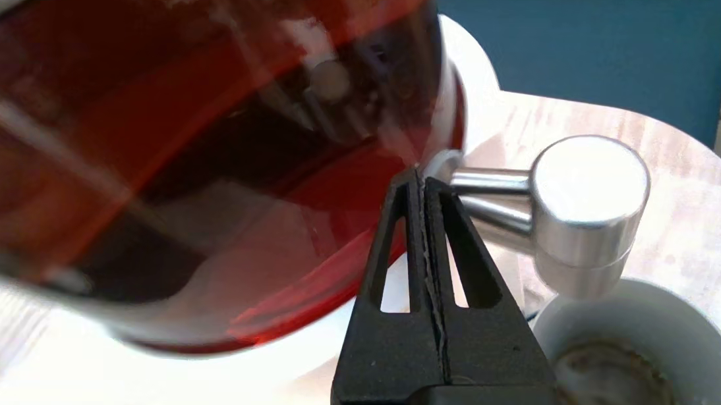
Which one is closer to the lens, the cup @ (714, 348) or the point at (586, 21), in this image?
The cup @ (714, 348) is closer to the camera.
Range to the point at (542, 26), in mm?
1013mm from the camera.
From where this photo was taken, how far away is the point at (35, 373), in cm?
It's roughly 52.9cm from the lens.
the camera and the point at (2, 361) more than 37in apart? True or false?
False
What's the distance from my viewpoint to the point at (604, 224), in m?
Somewhere near 0.104m.
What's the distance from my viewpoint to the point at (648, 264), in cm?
The point at (648, 264) sits about 34.1cm away.
